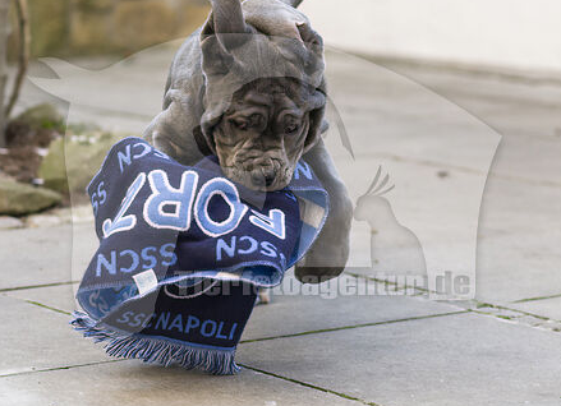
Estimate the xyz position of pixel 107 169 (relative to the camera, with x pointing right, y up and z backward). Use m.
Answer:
(-0.63, 0.12, -4.55)

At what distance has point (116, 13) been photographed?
1355cm

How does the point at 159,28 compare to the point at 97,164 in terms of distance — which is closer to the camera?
the point at 97,164

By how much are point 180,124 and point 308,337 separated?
1045 millimetres

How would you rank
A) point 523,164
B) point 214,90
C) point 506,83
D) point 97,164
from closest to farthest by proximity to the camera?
point 214,90
point 97,164
point 523,164
point 506,83

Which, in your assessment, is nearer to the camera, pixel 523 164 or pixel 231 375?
pixel 231 375

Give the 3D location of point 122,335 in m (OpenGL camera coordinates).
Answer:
(-0.55, -0.46, -4.33)

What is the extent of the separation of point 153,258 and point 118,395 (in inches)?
18.8

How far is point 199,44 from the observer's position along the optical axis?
4387 millimetres

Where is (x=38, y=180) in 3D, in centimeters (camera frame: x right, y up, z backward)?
(-141, 13, -726)

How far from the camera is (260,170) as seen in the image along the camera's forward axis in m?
4.29

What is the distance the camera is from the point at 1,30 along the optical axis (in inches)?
299

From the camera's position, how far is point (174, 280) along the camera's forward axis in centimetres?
412

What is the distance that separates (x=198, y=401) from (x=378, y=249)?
2.35 meters

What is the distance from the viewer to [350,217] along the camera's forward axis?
4.93m

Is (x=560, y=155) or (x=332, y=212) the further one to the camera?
(x=560, y=155)

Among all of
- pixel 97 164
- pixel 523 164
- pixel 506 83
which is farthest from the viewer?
pixel 506 83

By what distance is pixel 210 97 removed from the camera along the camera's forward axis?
428 cm

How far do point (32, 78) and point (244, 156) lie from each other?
76.5 inches

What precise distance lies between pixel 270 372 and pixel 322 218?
0.60m

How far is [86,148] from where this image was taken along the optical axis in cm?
695

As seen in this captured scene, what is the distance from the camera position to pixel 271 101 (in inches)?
165

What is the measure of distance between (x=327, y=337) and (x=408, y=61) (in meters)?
8.43
